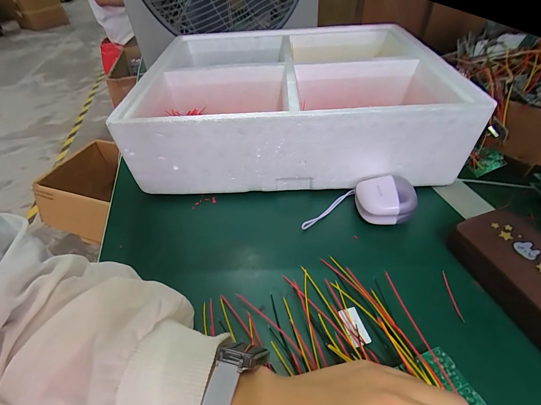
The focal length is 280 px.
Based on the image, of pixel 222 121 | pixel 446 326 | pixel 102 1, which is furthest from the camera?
pixel 102 1

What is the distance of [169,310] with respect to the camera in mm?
199

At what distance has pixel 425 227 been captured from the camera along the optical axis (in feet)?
1.007

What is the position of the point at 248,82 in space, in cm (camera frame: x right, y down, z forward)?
(-3.3, -17.4, 40.2)

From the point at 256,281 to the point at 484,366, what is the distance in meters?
0.188

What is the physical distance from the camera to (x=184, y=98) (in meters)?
0.424

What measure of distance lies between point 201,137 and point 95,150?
1227 millimetres

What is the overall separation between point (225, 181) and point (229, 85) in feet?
0.555

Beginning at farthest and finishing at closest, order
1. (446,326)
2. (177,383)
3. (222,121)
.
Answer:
(222,121), (446,326), (177,383)

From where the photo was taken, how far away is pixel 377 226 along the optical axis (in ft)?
1.018

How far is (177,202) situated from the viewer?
0.356m

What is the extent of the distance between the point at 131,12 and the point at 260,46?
0.252 meters

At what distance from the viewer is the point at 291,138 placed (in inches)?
11.37

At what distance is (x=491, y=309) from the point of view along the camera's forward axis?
234 mm

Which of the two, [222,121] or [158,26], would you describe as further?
[158,26]

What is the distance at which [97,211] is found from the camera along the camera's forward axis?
3.248 ft

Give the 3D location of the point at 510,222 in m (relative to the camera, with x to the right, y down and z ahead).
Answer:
(0.220, 0.018, 0.255)

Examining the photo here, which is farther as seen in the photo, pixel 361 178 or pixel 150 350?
pixel 361 178

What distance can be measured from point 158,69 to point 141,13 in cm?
21.2

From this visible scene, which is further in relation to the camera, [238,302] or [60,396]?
[238,302]

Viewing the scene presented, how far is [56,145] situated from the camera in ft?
6.196

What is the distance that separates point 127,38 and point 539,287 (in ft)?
6.055

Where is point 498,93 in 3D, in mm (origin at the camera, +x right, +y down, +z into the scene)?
(280, -135, 342)
